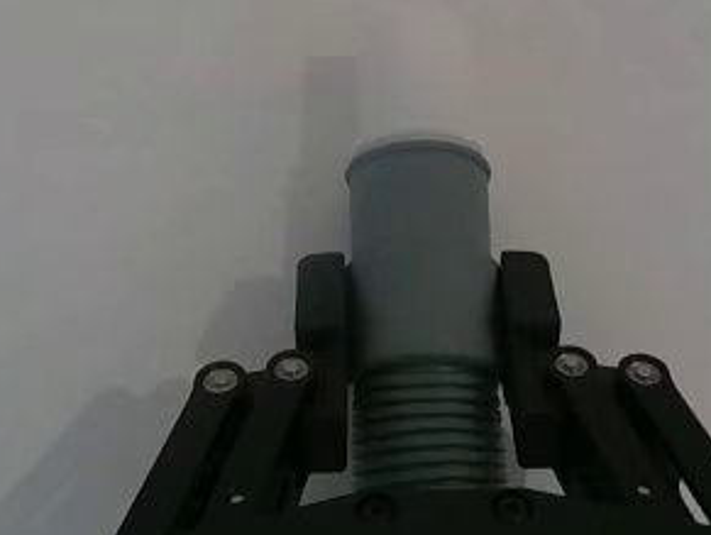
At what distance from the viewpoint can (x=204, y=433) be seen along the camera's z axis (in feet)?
0.48

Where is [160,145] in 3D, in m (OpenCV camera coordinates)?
(-0.039, -0.024, 0.190)

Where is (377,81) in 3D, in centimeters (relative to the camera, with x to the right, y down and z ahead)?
(0.5, -3.7, 19.1)

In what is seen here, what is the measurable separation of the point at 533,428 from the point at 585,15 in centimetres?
10.1

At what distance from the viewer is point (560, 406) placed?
5.93 inches

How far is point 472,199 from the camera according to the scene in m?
0.17

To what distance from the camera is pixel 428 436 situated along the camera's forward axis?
15.5 centimetres

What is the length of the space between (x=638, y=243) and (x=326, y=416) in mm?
77

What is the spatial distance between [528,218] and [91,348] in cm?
8.6

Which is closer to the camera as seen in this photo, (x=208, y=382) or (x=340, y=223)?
(x=208, y=382)

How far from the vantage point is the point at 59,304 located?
17.8 centimetres

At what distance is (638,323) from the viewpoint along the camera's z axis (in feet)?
0.60

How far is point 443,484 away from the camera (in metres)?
0.15

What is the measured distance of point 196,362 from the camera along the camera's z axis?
0.582ft

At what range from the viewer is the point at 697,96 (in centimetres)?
20.1

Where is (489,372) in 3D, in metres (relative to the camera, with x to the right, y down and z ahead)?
(0.022, 0.017, 0.160)

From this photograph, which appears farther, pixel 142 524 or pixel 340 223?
pixel 340 223

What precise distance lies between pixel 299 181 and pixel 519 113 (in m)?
0.05

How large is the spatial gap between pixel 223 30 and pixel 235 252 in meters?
0.05

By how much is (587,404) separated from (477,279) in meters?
0.03

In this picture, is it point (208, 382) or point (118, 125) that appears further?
point (118, 125)
